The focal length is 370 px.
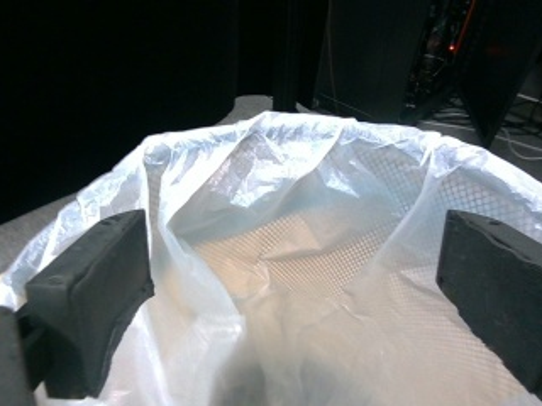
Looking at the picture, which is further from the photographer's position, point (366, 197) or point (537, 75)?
point (537, 75)

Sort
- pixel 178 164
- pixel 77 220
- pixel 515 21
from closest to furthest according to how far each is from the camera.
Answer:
pixel 77 220 < pixel 178 164 < pixel 515 21

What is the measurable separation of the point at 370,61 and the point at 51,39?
1351 mm

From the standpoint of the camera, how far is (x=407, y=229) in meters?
0.218

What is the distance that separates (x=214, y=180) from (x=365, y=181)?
0.085 meters

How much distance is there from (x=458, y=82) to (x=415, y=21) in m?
0.639

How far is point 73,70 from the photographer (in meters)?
0.839

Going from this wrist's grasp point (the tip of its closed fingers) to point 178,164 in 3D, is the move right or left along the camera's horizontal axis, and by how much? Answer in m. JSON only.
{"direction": "left", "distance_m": 0.053}

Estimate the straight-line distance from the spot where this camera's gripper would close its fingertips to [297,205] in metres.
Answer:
0.114

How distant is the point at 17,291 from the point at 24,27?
0.829 meters

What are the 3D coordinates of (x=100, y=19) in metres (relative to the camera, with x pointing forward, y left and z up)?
(0.839, 0.396, 0.428)

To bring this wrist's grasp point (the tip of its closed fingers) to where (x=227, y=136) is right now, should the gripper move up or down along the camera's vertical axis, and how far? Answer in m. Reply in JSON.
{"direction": "up", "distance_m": 0.043}

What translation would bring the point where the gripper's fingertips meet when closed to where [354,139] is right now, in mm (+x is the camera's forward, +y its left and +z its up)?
(93, -41, 42)

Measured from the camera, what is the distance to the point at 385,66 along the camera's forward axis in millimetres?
1678

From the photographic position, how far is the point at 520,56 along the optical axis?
4.595ft

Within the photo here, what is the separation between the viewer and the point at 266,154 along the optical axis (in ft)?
0.672

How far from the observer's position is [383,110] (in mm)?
1791

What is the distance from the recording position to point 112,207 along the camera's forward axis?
0.163m

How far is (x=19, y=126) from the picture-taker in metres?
0.797

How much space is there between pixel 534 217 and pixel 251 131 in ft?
0.464

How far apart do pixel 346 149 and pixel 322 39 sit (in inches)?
68.37

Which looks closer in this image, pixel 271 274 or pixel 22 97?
pixel 271 274

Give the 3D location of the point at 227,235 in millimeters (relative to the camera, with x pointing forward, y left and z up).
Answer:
(238, 28, -21)

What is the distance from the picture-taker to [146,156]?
181 millimetres

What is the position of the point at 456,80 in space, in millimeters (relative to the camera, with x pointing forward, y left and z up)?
(1980, -987, 655)

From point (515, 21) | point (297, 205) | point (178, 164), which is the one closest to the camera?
point (178, 164)

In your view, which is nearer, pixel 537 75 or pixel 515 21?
pixel 515 21
